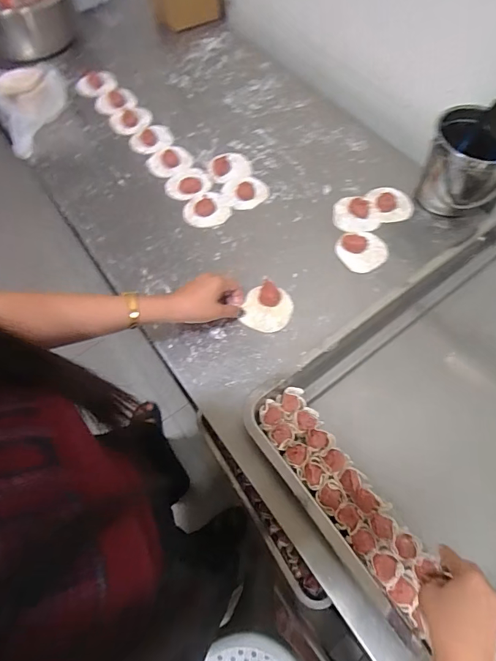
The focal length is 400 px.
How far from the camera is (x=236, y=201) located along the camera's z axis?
0.726m

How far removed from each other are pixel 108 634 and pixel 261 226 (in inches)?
41.49

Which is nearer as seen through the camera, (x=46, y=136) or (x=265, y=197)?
(x=265, y=197)

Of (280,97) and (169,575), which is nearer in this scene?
(280,97)

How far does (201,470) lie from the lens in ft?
4.182

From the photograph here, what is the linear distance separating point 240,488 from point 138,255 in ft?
1.474

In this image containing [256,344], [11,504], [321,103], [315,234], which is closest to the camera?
[11,504]

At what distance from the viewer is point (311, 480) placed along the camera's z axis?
48.2 cm

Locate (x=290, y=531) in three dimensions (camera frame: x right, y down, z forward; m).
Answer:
(0.053, 0.248, 0.497)

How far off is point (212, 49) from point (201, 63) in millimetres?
62

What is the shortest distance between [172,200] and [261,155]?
207 mm

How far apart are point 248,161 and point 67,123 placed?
1.321 feet

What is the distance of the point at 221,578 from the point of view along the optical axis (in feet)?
3.646

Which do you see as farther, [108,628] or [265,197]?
[108,628]

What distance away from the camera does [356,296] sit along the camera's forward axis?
62.3 centimetres

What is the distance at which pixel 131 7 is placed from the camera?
1.038m

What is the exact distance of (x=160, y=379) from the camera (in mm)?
1345

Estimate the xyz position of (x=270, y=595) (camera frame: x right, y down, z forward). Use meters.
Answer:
(0.062, 0.698, 1.069)

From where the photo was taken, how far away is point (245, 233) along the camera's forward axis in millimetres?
698

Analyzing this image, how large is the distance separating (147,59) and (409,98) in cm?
62.8

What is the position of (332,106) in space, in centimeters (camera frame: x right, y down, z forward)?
(18.6, -49.6, 85.6)

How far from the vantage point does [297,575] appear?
66.6 cm

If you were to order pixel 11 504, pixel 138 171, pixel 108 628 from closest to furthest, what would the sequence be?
pixel 11 504
pixel 138 171
pixel 108 628
